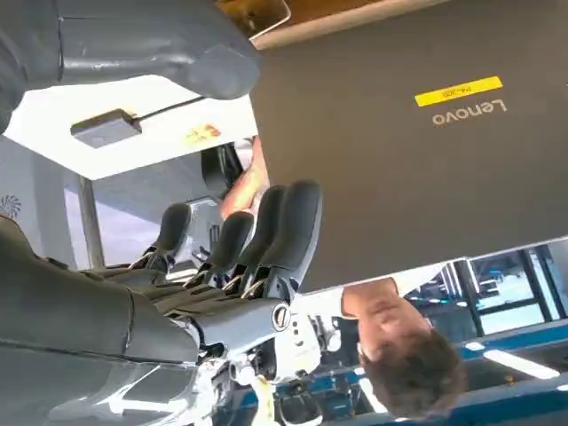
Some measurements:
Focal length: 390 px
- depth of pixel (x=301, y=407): 81.9 in.
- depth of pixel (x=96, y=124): 16.8 in.
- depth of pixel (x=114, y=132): 17.6 in.
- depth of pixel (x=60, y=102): 15.1 in.
